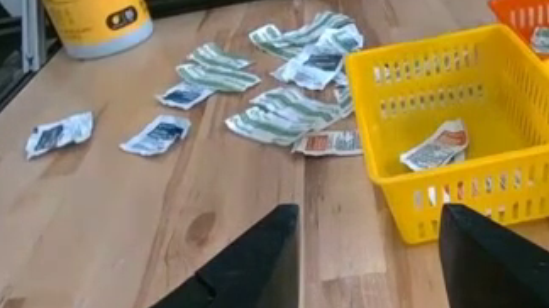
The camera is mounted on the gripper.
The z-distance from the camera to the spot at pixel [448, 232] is 0.10 m.
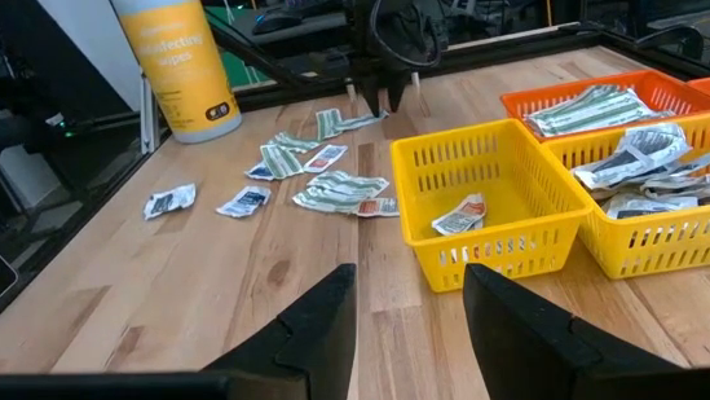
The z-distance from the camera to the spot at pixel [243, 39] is 0.71 m.
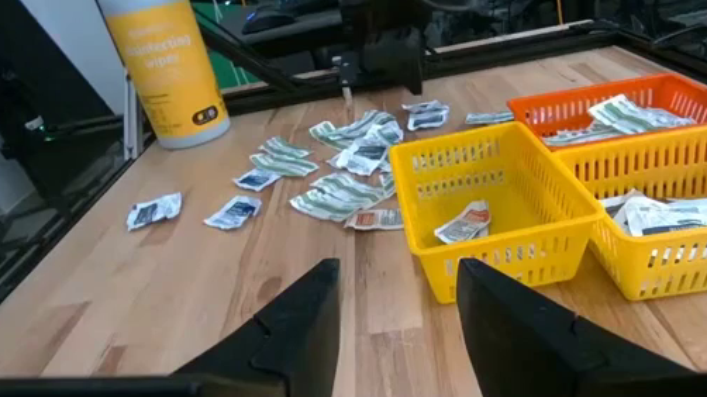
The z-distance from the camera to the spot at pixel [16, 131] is 0.76 m.
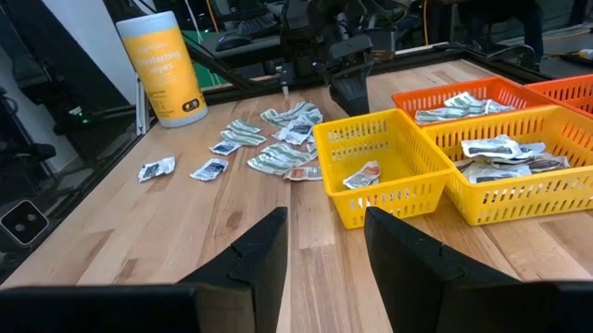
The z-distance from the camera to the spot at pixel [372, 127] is 0.38 m.
